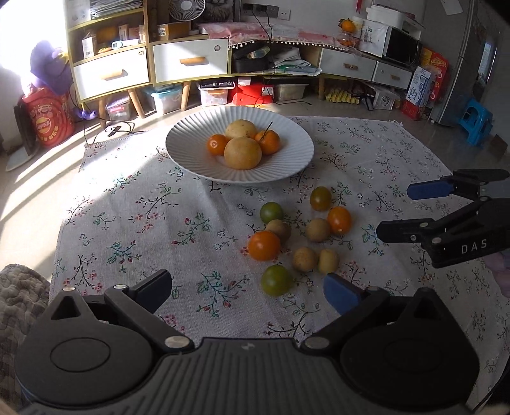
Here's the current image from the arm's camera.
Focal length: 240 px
In which horizontal direction must the flowered cloth located at (159,204) be translated to be centred in the frame?
Answer:
right
In terms of width, is the green fruit located at (276,280) larger than 40 mm? Answer yes or no.
Answer:
no
Across the image, toward the green fruit located at (276,280), which way does the flowered cloth located at (159,204) need to go? Left or right?
Answer:
right
Judging by the image, which way, down or up, should the green fruit located at (276,280) go to reach the flowered cloth located at (159,204)?
Answer:
up
